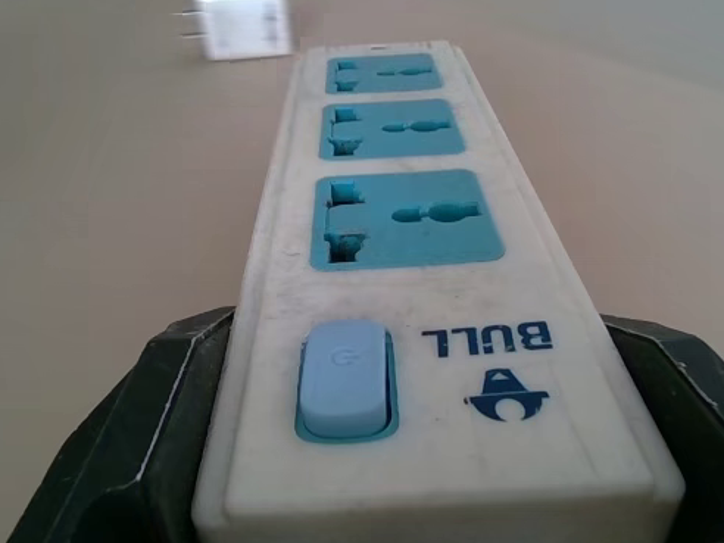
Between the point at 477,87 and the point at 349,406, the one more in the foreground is the point at 349,406.
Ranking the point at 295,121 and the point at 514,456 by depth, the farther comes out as the point at 295,121.
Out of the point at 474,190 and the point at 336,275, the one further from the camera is the point at 474,190.
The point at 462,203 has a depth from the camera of four inches.
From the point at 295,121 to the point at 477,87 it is two inches.
